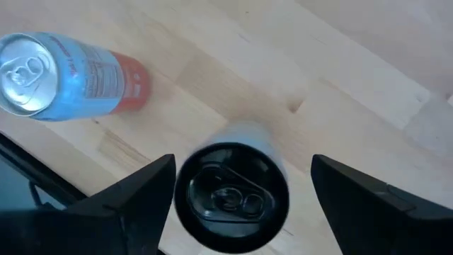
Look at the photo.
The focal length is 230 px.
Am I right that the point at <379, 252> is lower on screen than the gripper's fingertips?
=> Yes.
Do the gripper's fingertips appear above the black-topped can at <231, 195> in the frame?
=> Yes.
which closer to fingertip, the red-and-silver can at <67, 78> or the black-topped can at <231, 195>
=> The black-topped can.
